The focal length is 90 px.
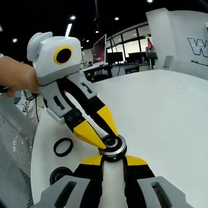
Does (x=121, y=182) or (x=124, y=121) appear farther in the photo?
(x=124, y=121)

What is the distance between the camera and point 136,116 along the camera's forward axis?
200 millimetres

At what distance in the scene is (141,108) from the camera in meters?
0.22

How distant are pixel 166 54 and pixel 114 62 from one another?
1509 mm

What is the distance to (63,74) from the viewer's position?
0.13 m

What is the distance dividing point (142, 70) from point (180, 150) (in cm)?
247.2

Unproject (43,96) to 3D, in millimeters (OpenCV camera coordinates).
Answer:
(-88, -12, 113)

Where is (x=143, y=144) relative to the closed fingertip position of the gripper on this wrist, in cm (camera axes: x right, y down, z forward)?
(4.6, -0.6, 0.8)

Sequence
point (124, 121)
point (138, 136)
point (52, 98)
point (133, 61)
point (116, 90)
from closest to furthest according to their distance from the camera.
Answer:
point (52, 98) → point (138, 136) → point (124, 121) → point (116, 90) → point (133, 61)

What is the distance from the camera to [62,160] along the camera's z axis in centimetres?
12.5

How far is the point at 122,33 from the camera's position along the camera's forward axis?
3336mm

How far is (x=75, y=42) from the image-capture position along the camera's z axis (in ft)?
0.35

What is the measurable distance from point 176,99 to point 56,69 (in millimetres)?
325

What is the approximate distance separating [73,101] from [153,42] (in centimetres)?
264.3

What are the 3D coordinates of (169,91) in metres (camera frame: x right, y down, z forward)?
(0.249, -0.051, 0.289)

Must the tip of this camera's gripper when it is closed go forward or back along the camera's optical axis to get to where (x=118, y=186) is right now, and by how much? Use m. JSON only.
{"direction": "back", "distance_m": 0.043}

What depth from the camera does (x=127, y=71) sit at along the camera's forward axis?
81.01 inches

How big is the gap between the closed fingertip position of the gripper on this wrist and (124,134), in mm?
46

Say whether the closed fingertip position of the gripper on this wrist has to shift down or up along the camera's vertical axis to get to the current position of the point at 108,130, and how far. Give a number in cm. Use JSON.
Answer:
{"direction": "up", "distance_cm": 3.2}

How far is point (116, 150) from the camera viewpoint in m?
0.11

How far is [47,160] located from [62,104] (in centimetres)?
11.8

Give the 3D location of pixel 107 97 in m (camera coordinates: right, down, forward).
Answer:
(0.013, -0.024, 0.335)

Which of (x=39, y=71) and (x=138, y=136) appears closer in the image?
(x=39, y=71)

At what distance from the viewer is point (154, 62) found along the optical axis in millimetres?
2106

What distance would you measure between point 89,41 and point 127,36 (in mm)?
2128

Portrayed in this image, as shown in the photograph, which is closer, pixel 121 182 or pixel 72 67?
pixel 121 182

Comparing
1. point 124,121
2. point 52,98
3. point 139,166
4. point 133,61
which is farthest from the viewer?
point 133,61
